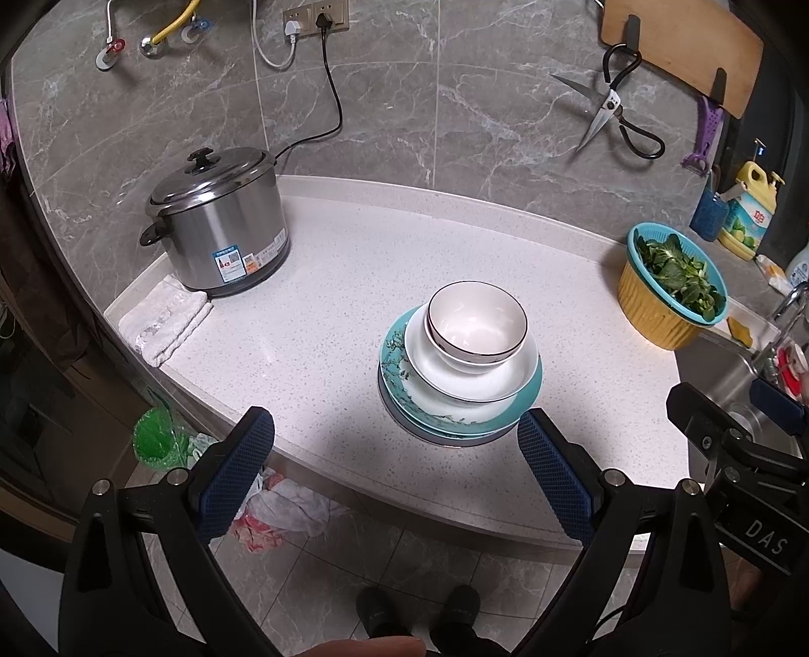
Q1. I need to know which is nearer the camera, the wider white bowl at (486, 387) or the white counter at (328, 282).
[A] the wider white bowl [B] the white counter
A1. [A]

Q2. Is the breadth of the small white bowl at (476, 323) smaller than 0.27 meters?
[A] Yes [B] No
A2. [A]

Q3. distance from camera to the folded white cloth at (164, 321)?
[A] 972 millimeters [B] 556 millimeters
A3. [B]

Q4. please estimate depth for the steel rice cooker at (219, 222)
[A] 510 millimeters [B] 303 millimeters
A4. [A]

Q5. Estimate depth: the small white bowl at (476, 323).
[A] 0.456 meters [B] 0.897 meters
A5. [A]

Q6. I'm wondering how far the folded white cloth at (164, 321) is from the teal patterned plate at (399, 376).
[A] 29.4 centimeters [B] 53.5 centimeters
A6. [B]

